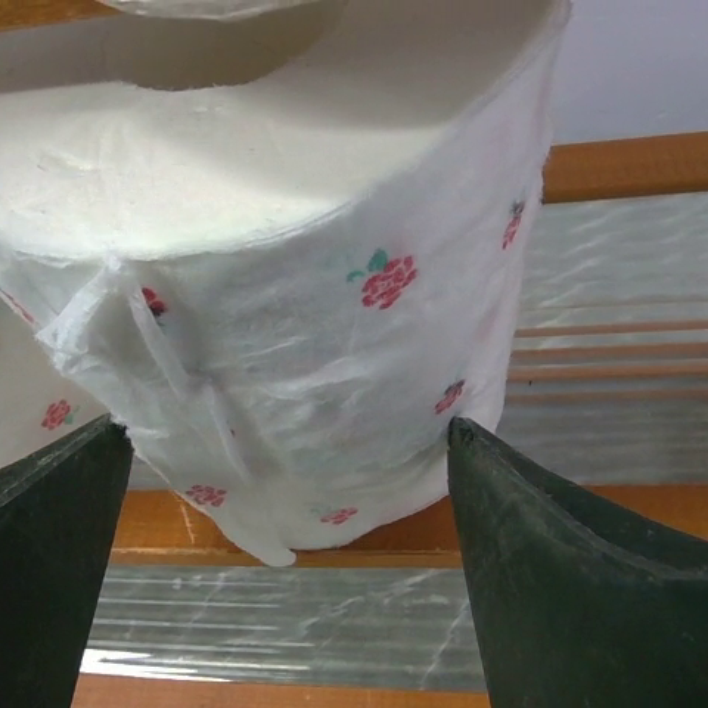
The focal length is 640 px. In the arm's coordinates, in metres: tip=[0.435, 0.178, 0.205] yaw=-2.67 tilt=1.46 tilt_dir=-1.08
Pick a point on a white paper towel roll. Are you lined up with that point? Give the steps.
White paper towel roll: pixel (252, 236)
Where the gripper would land, going straight down: (284, 431)
Gap right in the image ≈ 0.015 m (measured in the arm's xy plane; from this camera angle, the point appears left of the landing spot)
Gap up in the image ≈ -0.013 m (measured in the arm's xy plane; from this camera angle, the point appears above the landing spot)
Image right, in the arm's axes = (cos(yaw), sin(yaw)) = (cos(-2.67), sin(-2.67)) = (-0.891, -0.454)
Image up, in the arm's axes = (-sin(yaw), cos(yaw)) = (0.454, -0.891)
Move = gap right × image right + gap up × image up = 0.015 × (-0.891, -0.454) + (-0.013) × (0.454, -0.891) = (-0.019, 0.005) m
New position = tip + move = (0.435, 0.178) + (-0.019, 0.005) = (0.416, 0.183) m
Length of the move = √((-0.019)² + 0.005²) = 0.01965 m
Lined up (within 0.02 m)? 0.01965 < 0.02, so yes
